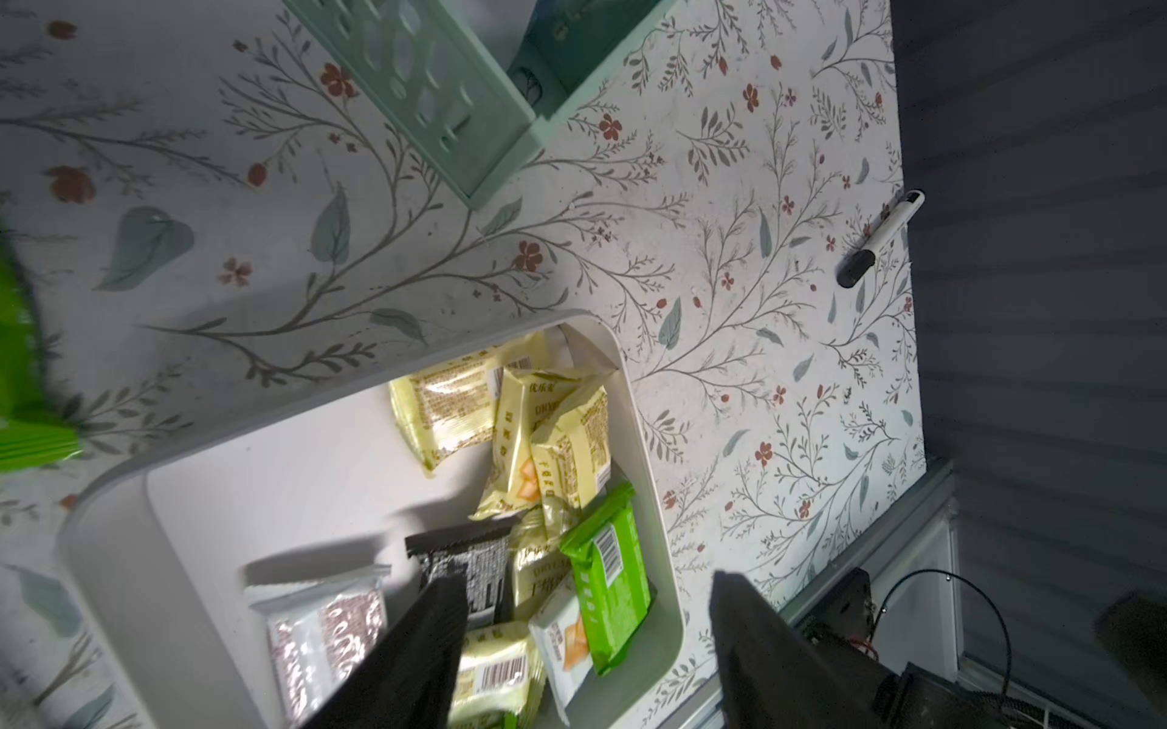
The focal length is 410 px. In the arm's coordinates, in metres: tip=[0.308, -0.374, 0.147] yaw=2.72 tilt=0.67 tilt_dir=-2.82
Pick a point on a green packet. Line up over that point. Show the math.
Green packet: pixel (605, 567)
Going straight down, the gripper lands at: (456, 464)
Offset right in the picture: about 0.063 m
Offset up in the picture: about -0.047 m
Picture right, in the arm's axes = (cos(yaw), sin(yaw)) = (cos(2.72), sin(2.72)) = (-0.912, 0.409)
Picture up, in the arm's axes = (-sin(yaw), cos(yaw)) = (-0.409, -0.912)
Move = offset right * picture right + offset up * picture up = 0.063 * (-0.912, 0.409) + (-0.047) * (-0.409, -0.912) = (-0.038, 0.069) m
Target = tip + move = (0.308, -0.374) + (-0.038, 0.069) = (0.270, -0.305) m
Distance to move = sqrt((-0.038)^2 + 0.069^2) = 0.079 m
Lined up to begin with (within 0.02 m)? 0.079 >= 0.02, so no
